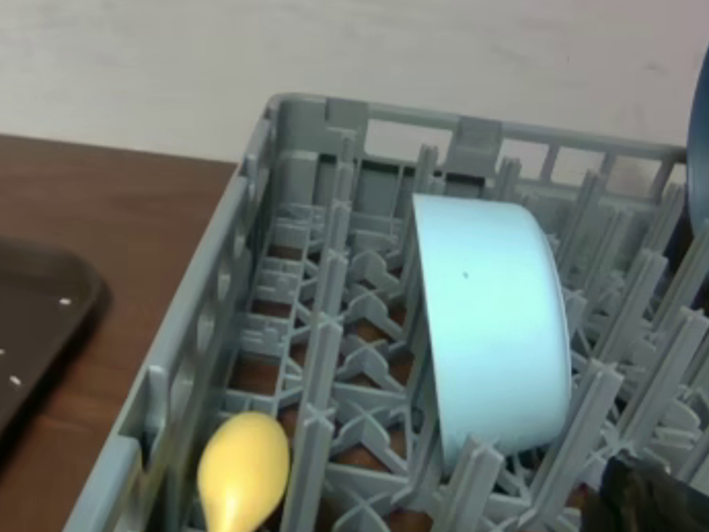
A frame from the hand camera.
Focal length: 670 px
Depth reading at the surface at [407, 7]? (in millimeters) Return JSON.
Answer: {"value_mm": 546}
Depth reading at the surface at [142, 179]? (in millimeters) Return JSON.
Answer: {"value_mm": 544}
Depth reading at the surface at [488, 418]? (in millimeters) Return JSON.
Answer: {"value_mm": 247}
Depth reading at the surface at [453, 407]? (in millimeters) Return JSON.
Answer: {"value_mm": 242}
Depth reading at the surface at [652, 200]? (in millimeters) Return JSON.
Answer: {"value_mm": 502}
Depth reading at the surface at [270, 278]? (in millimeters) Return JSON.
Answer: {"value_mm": 420}
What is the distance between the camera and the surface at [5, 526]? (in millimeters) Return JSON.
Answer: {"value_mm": 252}
